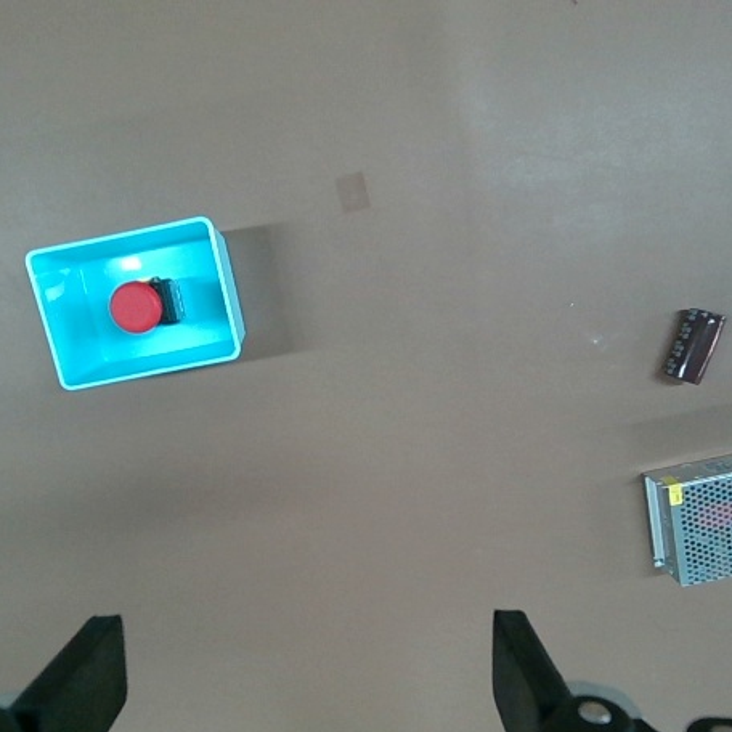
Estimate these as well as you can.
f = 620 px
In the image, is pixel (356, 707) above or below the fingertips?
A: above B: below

B

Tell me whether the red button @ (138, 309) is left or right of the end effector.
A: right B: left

B

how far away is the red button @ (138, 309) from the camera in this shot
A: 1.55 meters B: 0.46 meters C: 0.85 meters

B

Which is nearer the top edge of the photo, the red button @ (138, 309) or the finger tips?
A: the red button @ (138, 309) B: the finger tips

A

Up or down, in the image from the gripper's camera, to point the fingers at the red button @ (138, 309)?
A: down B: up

B

